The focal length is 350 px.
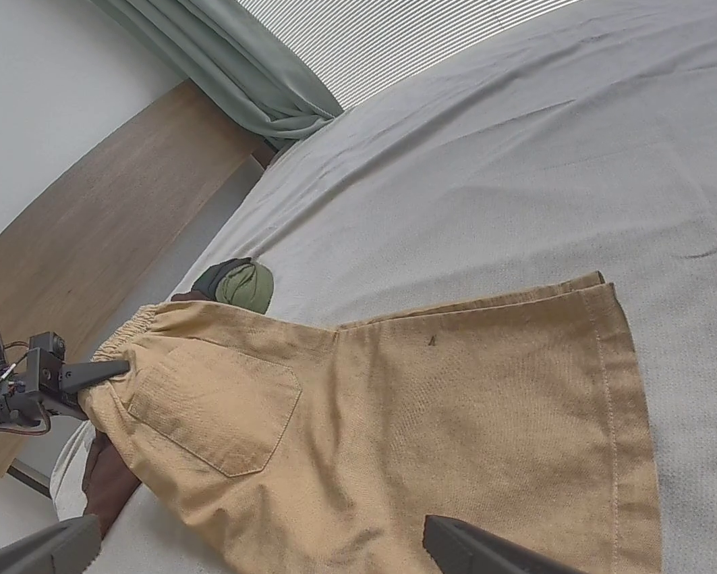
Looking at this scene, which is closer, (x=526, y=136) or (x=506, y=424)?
(x=506, y=424)

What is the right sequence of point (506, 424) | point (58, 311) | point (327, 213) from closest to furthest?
point (506, 424), point (327, 213), point (58, 311)

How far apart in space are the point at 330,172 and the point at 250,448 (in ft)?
2.10

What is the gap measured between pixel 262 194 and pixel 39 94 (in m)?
0.82

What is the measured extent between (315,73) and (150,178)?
69.8cm

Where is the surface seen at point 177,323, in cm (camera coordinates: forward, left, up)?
(33.4, 18.9, -3.5)

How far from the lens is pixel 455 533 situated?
79 mm

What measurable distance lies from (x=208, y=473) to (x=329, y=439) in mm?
104

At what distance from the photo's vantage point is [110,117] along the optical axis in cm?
93.9

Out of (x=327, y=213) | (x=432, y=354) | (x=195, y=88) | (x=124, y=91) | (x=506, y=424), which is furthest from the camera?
(x=195, y=88)

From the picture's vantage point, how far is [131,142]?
0.95 meters

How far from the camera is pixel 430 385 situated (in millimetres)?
252

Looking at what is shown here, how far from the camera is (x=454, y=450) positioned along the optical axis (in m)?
0.21

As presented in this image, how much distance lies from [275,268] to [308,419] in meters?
0.34

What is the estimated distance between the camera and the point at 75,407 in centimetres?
26.0

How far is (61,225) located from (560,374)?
3.580 ft

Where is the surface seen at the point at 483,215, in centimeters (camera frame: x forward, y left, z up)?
(35.6, -12.6, 7.1)

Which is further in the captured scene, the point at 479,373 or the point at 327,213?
the point at 327,213

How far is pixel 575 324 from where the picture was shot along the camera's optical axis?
21.4cm

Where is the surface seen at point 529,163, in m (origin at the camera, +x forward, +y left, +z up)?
(0.373, -0.188, 0.134)

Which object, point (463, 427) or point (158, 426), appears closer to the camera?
point (463, 427)

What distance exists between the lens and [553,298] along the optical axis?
22.8 cm

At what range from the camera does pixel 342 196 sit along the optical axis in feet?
2.03
